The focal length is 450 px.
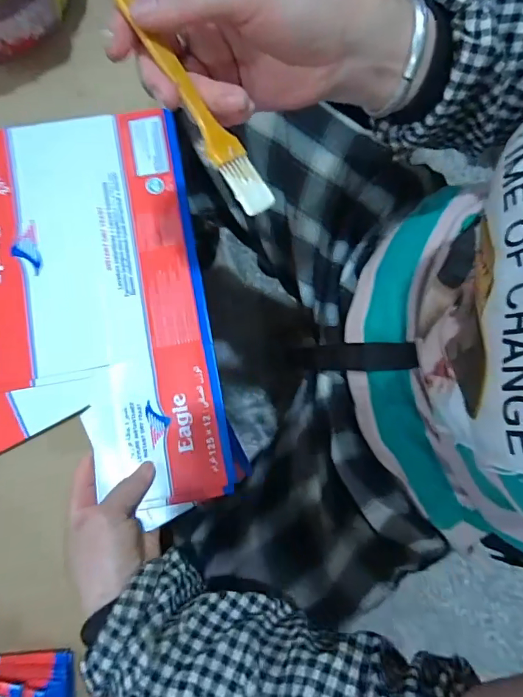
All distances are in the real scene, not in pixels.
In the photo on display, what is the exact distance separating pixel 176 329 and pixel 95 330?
7.2 centimetres

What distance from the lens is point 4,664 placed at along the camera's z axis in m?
0.35

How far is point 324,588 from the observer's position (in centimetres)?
39.6

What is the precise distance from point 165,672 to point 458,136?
0.39 meters

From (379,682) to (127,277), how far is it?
32.9 centimetres

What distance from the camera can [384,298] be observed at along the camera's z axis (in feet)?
1.26

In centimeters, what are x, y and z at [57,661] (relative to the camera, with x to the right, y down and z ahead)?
(-16.0, 24.1, 35.6)

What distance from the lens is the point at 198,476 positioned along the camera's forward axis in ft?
1.20

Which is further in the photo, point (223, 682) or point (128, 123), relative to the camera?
point (128, 123)

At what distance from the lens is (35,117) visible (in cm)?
40.6

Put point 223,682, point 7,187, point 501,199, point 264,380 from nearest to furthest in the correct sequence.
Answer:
point 501,199
point 223,682
point 7,187
point 264,380

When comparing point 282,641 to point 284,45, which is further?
point 282,641

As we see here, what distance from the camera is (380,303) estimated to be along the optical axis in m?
0.38

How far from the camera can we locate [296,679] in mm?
255

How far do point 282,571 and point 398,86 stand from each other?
368mm

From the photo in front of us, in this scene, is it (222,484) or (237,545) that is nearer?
(222,484)

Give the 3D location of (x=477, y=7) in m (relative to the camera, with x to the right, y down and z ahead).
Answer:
(0.114, -0.183, 0.240)

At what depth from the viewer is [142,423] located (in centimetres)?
37.1

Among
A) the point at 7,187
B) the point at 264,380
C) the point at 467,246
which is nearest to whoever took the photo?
the point at 467,246

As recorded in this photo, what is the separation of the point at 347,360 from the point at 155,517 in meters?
0.20

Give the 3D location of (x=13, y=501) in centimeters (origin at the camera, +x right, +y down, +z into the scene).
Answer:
(-21.7, 13.2, 39.0)

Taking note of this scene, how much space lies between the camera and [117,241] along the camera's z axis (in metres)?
0.40

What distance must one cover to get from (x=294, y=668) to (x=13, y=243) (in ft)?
1.27
